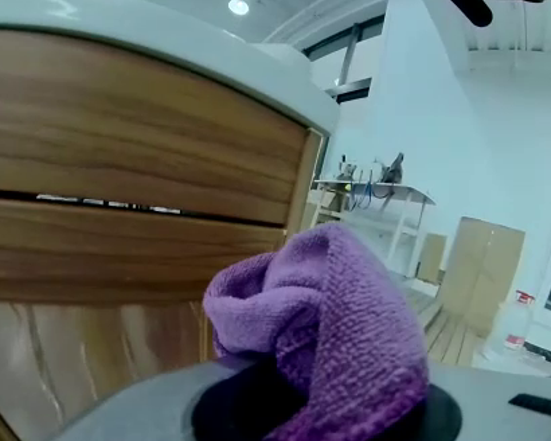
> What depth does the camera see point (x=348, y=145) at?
It's about 304.3 centimeters away.
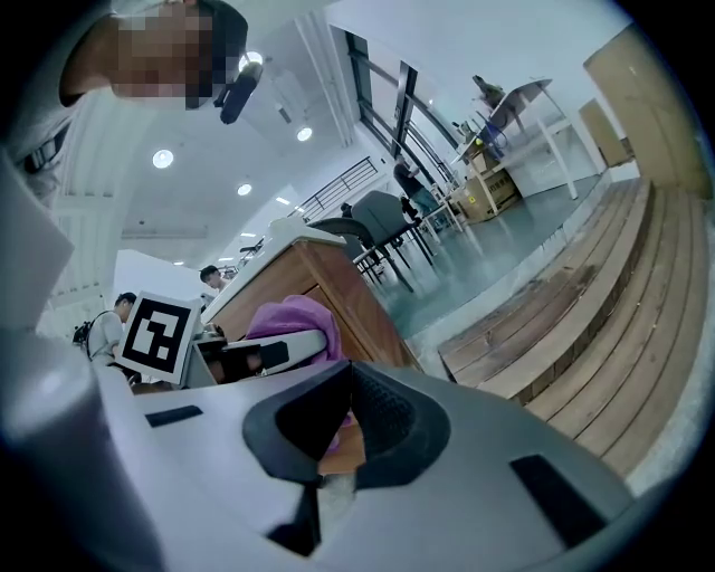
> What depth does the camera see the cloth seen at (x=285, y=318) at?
It's about 17.7 centimeters away.
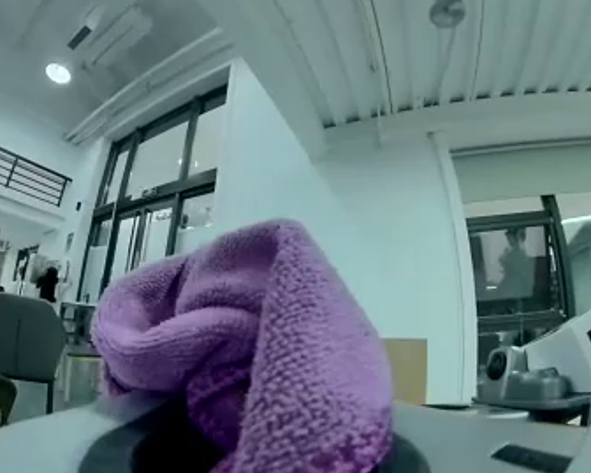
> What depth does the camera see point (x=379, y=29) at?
It's about 156.7 centimeters away.
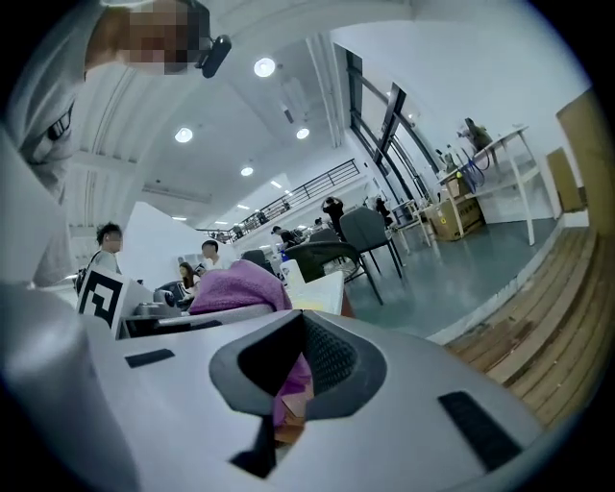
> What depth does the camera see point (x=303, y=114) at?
It's about 399.6 centimeters away.
